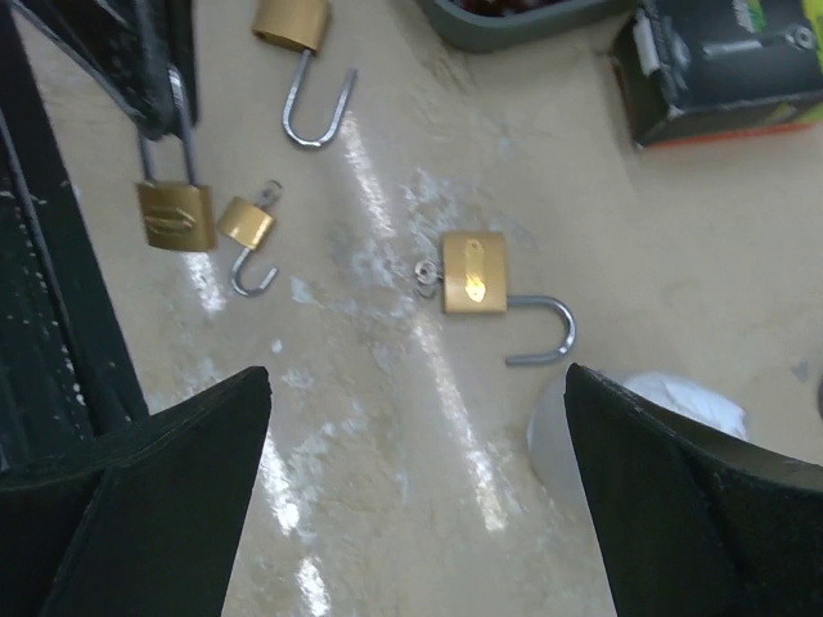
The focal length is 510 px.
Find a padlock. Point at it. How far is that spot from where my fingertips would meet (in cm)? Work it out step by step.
Where the fingertips would meet: pixel (416, 377), depth ≈ 14.9 cm
Padlock: pixel (472, 253), depth ≈ 40.7 cm
Forward = object depth − fingertip depth = 40.7 − 14.9 = 25.8 cm
Right of the fingertips ≈ 4.2 cm
Down from the fingertips ≈ -6.8 cm
Distance = √(forward² + right² + down²) = √(25.8² + 4.2² + (-6.8)²) = 27.0 cm
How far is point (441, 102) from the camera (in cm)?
43.5
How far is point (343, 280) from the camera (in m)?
0.411
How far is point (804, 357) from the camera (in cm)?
44.1
